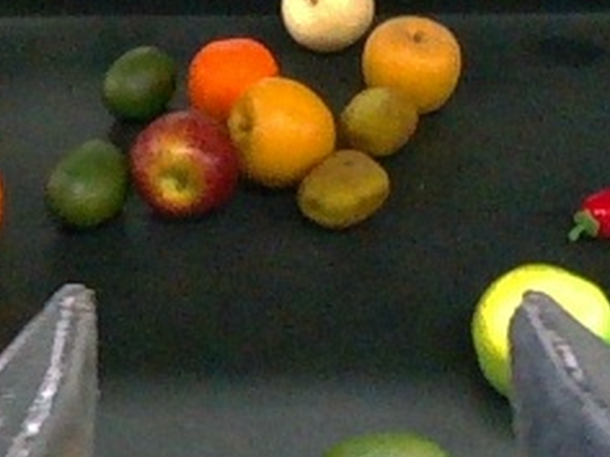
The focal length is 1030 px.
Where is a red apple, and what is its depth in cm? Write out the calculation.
Position in the image: (184, 156)
Edges: (183, 109), (183, 218)
Span in pixels = 218 − 109 = 109 px
Real span ≈ 8.1 cm
Distance = focal length × real span / span in pixels = 1030 × 8.1 / 109 = 76.5 cm
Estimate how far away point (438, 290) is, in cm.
71.5
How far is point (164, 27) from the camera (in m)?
1.04
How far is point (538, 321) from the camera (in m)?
0.09
